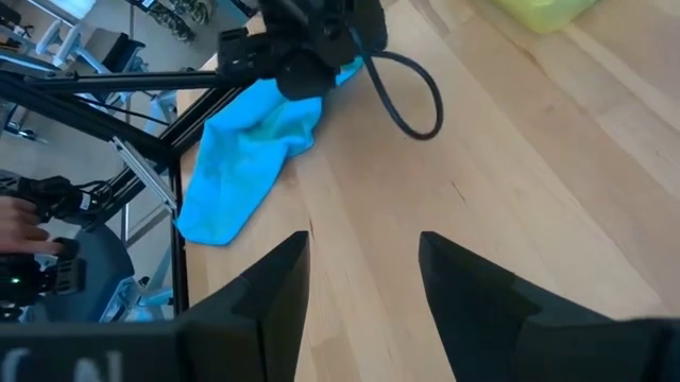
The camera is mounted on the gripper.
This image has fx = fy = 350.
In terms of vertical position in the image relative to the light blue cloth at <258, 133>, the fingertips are further down.
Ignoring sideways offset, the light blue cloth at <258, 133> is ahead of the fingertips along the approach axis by 0.409 metres.
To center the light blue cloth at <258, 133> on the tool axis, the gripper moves 0.128 metres to the left and 0.046 metres down.
